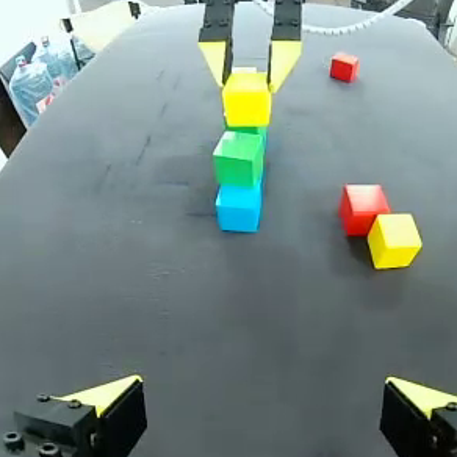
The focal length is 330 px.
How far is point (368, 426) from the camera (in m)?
0.185
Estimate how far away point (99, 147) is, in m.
0.326
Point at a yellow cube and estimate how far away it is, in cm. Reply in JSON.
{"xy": [395, 240], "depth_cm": 22.2}
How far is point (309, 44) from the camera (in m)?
0.458
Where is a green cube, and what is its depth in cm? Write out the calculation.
Pixel: (238, 157)
Edges: (213, 157), (261, 161)
Size in the image = √((261 - 213)² + (161 - 157)²) = 48 px
Physical size ≈ 3.5 cm
Distance = focal length · physical size / size in the image = 330 · 3.5 / 48 = 24.1 cm
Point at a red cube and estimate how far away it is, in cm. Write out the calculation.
Pixel: (363, 201)
Edges: (364, 185), (364, 235)
Size in the image = 235 - 185 = 50 px
Physical size ≈ 4.0 cm
Distance = focal length · physical size / size in the image = 330 · 4.0 / 50 = 26.4 cm
